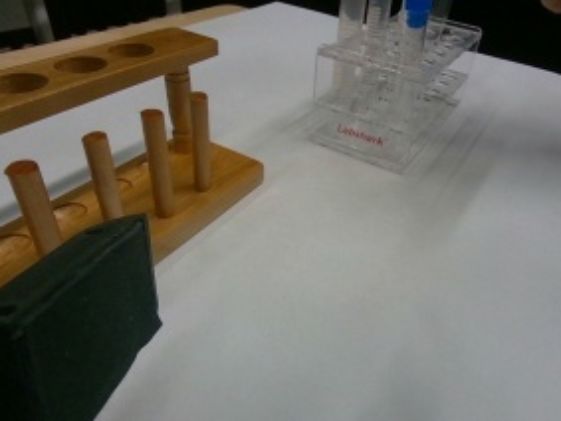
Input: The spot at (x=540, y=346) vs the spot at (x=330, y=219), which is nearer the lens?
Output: the spot at (x=540, y=346)
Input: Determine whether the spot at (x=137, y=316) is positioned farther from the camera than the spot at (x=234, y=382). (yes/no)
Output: no
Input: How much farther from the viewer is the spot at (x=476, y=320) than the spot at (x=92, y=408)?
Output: 13.6 centimeters
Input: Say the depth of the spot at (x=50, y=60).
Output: 20.9 centimeters
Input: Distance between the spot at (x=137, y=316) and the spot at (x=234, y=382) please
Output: 11.2 centimeters
